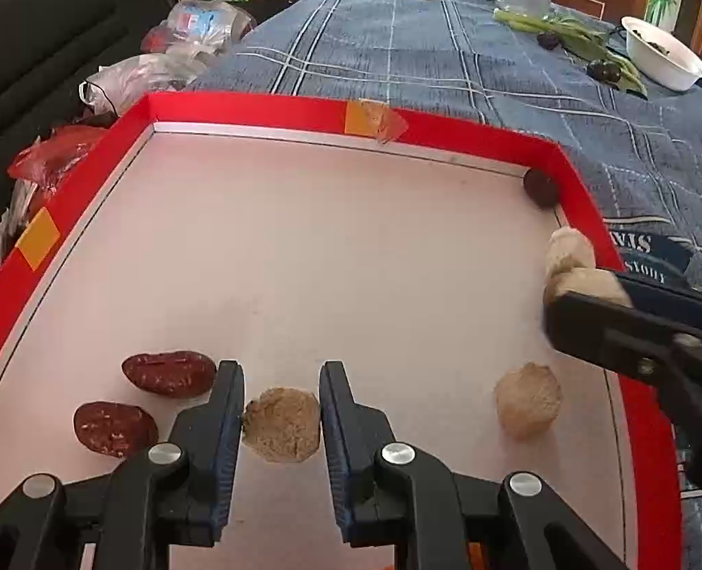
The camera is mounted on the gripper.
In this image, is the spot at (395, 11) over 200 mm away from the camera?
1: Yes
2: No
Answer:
1
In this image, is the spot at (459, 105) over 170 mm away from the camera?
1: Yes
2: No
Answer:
1
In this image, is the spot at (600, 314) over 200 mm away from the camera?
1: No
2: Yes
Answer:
1
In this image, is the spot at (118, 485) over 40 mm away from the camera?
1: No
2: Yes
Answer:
2
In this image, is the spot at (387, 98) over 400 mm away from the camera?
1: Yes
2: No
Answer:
2
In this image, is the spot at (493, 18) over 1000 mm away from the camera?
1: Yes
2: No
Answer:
2
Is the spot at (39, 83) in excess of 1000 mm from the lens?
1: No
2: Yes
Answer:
1
